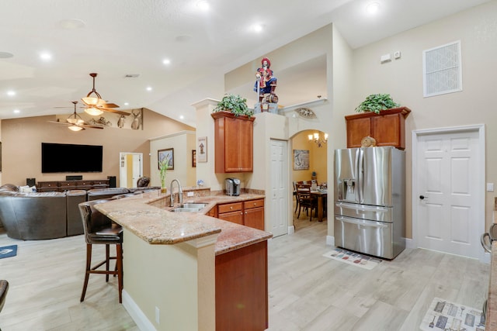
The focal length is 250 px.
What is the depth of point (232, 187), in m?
4.69
